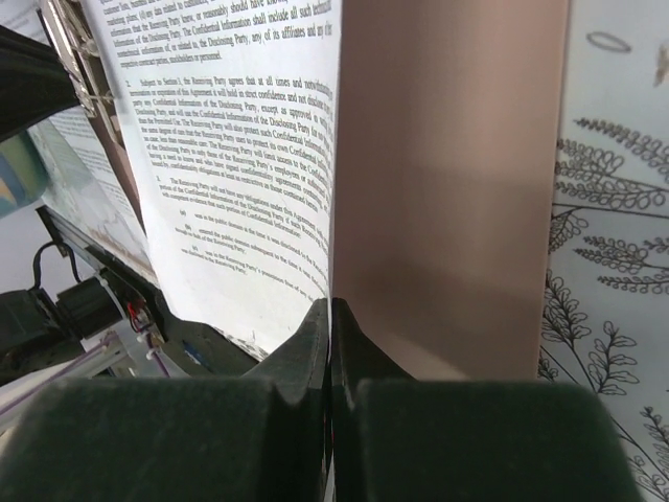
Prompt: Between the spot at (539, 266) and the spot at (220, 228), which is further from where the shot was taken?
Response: The spot at (220, 228)

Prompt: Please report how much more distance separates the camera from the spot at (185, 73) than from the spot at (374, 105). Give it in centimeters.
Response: Approximately 5.7 centimeters

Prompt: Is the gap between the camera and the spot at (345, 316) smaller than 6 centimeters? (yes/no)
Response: No

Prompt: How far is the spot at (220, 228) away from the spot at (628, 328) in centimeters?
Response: Approximately 17.5 centimeters

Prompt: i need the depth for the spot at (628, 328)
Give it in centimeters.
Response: Approximately 9.1 centimeters

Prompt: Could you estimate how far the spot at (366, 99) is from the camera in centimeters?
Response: Approximately 11.2 centimeters

